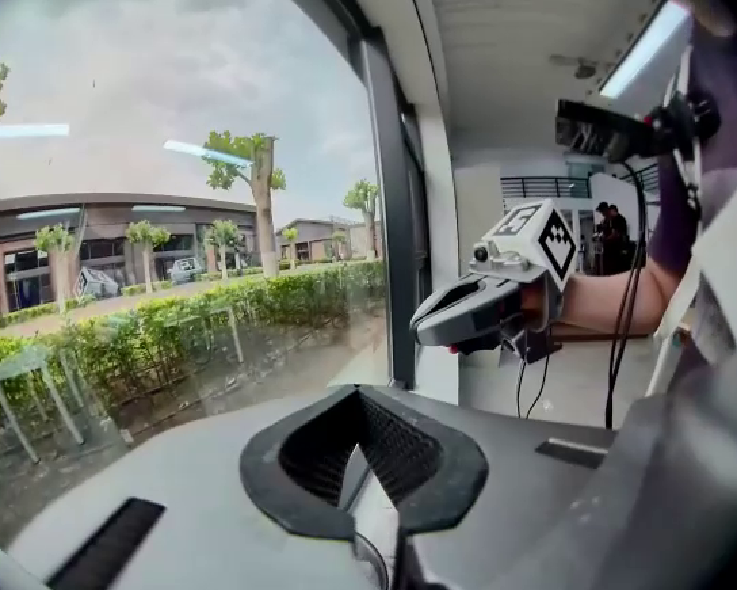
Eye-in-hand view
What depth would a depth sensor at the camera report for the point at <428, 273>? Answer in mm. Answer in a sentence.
The point at <428, 273> lies at roughly 1720 millimeters from the camera.
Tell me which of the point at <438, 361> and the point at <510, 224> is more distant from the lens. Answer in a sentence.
Out of the point at <438, 361> and the point at <510, 224>, the one further from the camera is the point at <438, 361>.
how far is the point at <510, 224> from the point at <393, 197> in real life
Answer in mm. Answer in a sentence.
The point at <393, 197> and the point at <510, 224> are 749 millimeters apart.
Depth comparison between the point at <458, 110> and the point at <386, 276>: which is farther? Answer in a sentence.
Measured from the camera, the farther of the point at <458, 110> and the point at <386, 276> is the point at <458, 110>.
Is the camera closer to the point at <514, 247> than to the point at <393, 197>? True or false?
True.
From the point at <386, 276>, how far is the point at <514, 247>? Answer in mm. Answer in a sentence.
A straight line from the point at <386, 276> to the point at <514, 247> would be 756 millimeters long.
